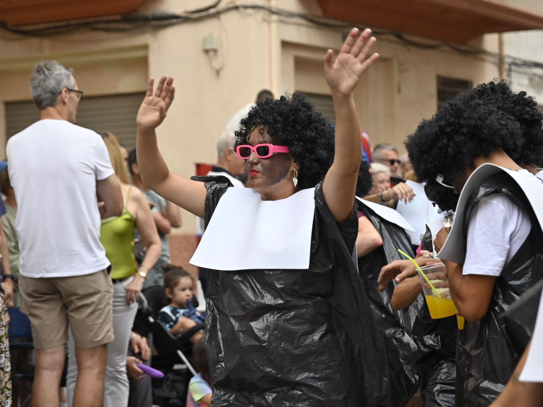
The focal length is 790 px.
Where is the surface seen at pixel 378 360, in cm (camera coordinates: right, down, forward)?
(43, 63, 319)

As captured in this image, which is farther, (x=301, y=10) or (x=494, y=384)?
(x=301, y=10)

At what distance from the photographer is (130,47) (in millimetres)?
10280

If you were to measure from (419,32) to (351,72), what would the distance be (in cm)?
987

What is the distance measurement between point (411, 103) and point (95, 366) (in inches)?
331

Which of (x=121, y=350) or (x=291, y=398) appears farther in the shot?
(x=121, y=350)

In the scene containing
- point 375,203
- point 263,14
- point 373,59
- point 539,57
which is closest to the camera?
point 373,59

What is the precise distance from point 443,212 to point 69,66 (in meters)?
8.13

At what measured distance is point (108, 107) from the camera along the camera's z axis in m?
10.6

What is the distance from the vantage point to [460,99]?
120 inches

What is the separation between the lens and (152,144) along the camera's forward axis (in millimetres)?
3470

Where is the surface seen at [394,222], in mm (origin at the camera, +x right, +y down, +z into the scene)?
(683, 106, 4386)

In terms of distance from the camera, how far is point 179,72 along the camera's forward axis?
9.97 meters

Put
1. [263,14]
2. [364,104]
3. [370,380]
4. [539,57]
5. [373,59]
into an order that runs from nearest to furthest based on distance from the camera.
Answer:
[373,59] < [370,380] < [263,14] < [364,104] < [539,57]

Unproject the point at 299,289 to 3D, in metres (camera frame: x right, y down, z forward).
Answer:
(0.11, 0.34, 3.12)

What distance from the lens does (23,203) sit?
4.83 metres

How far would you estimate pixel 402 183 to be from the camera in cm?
512

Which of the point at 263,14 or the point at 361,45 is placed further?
the point at 263,14

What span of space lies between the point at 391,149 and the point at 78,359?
4408 mm

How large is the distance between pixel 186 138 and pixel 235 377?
704 cm

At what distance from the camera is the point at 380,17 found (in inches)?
447

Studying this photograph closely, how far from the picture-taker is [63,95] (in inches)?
197

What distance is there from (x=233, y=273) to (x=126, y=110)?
7661 millimetres
